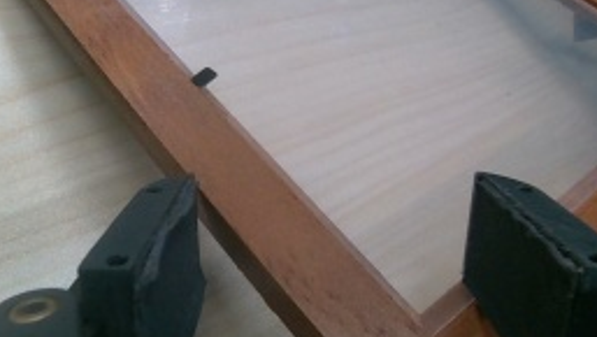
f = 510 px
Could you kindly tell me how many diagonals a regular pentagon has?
Five diagonals

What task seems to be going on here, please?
A gripper seems to be positioned to handle a wooden frame.

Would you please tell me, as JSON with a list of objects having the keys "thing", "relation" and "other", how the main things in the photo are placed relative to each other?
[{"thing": "brown wooden frame", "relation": "on", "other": "pale wood-grain surface"}, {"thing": "small black tab", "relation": "on", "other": "brown wooden frame"}]

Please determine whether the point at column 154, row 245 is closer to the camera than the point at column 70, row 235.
yes

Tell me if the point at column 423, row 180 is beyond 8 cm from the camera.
yes

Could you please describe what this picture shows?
A close-up view shows two dark gripper jaws near a brown wooden frame that lies on a pale wood-grain surface.

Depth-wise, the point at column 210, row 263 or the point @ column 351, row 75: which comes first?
the point at column 210, row 263

